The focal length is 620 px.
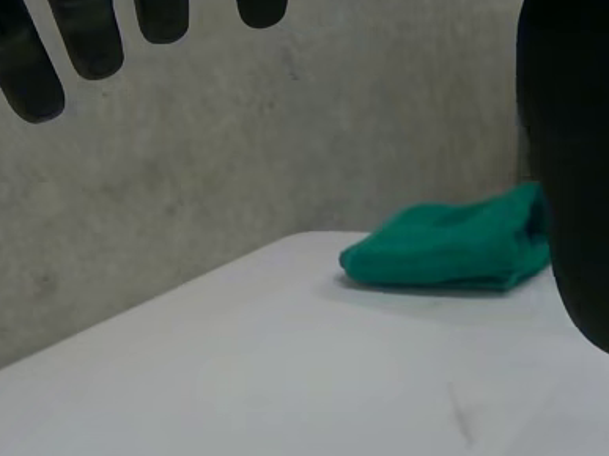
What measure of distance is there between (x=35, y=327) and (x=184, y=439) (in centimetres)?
34.1

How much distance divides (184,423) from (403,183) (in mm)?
895

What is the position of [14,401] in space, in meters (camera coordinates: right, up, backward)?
(-0.276, -0.166, -0.570)

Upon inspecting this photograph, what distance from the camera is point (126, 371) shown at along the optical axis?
58.8cm

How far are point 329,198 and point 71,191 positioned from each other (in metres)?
0.491

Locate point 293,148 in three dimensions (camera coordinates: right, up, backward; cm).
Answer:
(-1.9, 13.0, -102.7)

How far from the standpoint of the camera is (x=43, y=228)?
707mm

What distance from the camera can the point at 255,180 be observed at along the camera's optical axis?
3.161ft

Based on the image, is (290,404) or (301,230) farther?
(301,230)

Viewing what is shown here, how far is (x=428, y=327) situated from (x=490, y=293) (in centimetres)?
9.0

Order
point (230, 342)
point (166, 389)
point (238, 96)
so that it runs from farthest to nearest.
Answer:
point (238, 96) > point (230, 342) > point (166, 389)

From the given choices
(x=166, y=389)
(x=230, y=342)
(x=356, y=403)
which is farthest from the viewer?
(x=230, y=342)

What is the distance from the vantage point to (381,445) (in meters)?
0.399

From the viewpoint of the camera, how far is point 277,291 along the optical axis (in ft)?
2.419

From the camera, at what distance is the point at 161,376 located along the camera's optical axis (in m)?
0.564

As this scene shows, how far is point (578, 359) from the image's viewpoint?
0.463 meters

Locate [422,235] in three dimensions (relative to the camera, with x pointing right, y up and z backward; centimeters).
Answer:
(12.8, -0.8, -67.8)

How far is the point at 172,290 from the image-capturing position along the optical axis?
83.9 centimetres

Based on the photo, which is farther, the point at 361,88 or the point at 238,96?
the point at 361,88

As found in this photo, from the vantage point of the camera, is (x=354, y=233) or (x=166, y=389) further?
(x=354, y=233)

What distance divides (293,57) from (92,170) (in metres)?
0.417

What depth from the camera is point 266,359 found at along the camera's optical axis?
556mm
